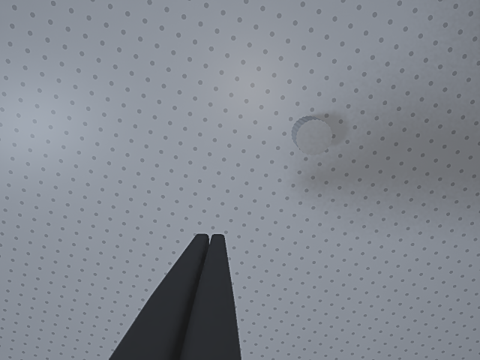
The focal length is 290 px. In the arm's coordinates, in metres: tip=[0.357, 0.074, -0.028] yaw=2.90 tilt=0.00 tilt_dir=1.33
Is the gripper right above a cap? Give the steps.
Cap: pixel (311, 135)
Spot straight below the gripper: (220, 193)
Gap right in the image ≈ 0.045 m
Gap up in the image ≈ 0.038 m
Image right, in the arm's axes = (cos(yaw), sin(yaw)) = (cos(2.90), sin(2.90)) = (-0.971, 0.239)
Image up, in the arm's axes = (-sin(yaw), cos(yaw)) = (-0.239, -0.971)
Move = gap right * image right + gap up * image up = 0.045 * (-0.971, 0.239) + 0.038 * (-0.239, -0.971) = (-0.053, -0.026) m
Target = tip + move = (0.357, 0.074) + (-0.053, -0.026) = (0.304, 0.048) m
Length of the move = sqrt((-0.053)^2 + (-0.026)^2) = 0.059 m
Lined up (within 0.02 m)? 0.059 >= 0.02, so no
